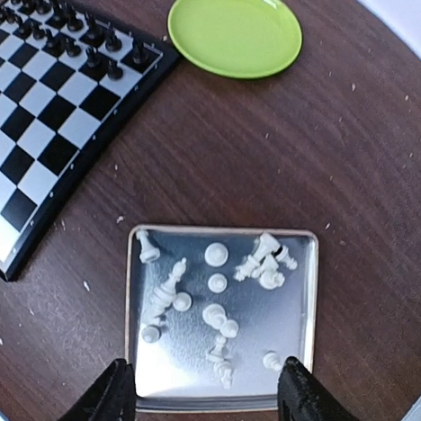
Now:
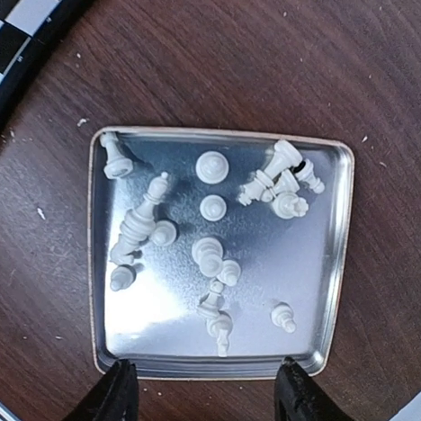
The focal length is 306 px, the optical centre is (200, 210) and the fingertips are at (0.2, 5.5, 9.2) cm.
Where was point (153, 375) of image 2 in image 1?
[171, 410]
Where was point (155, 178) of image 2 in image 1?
[177, 262]
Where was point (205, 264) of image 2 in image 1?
[213, 320]
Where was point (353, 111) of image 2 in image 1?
[318, 206]
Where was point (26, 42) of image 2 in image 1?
[76, 154]
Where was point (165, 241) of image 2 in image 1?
[183, 307]
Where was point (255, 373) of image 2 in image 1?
[253, 407]
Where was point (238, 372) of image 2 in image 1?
[240, 407]
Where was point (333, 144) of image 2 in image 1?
[302, 233]
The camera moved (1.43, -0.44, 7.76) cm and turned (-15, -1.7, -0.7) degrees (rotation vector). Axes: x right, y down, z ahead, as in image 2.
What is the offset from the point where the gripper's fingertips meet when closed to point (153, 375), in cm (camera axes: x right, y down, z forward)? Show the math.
Same point in image 1: (171, 410)
Lens distortion: too large to triangulate
Depth ≈ 19.3 cm
Right of the camera ≈ -3.3 cm
Down from the camera ≈ 11.7 cm
Offset = (right, down, depth) - fingertips = (-3.3, 11.7, 19.3) - (0.2, 5.5, 9.2) = (-3.5, 6.2, 10.1) cm
If I closed now, would that point be between the fingertips? no
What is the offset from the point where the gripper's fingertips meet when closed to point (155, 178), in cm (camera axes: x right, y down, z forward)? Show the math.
Same point in image 1: (177, 262)
Lens distortion: small
With the camera's turn undone = (177, 262) rotated by (15, 1.7, 0.7) degrees = (186, 181)
Disparity in x = 186 - 155 = 31 px
Pixels from centre = 186 - 200 = -14 px
Depth = (focal length · move right - pixels from centre · move ahead) / disparity = (306 · 1.43 - (-14) · 7.76) / 31 = (437.58 - (-108.64)) / 31 = 546.22 / 31 = 17.6 cm
Right of the camera = (x - centre x) · depth / focal length = (155 - 200) · 17.6 / 306 = -2.6 cm
Down from the camera = (y - centre y) · depth / focal length = (178 - 210) · 17.6 / 306 = -1.8 cm
Offset = (right, down, depth) - fingertips = (-2.6, -1.8, 17.6) - (0.2, 5.5, 9.2) = (-2.8, -7.3, 8.4) cm
If I closed now, would that point be between the fingertips? no
